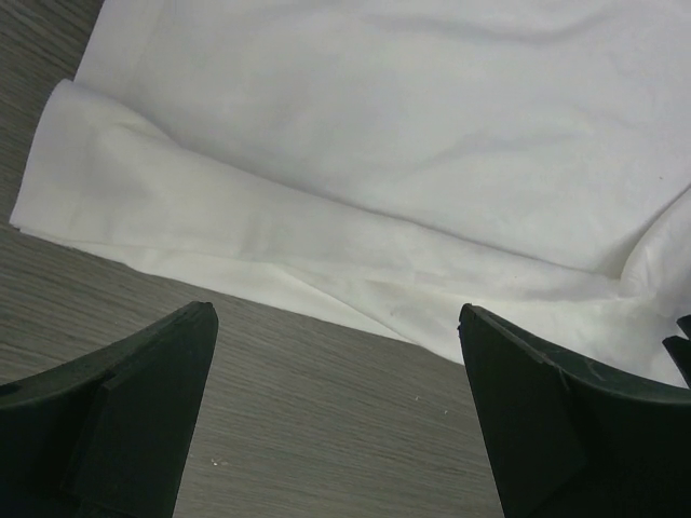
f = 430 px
[request] What's the depth to the surface at [488, 424], in centimetres? Digits only.
[reply] 12.1
[request] What depth would a depth sensor at the camera report for the surface at [581, 106], in centimetres? Digits only.
[reply] 29.8
[request] How far would I have to move to get from the surface at [5, 213] to the surface at [638, 418] in a straight line, in centimetres? Digits only.
[reply] 24.9
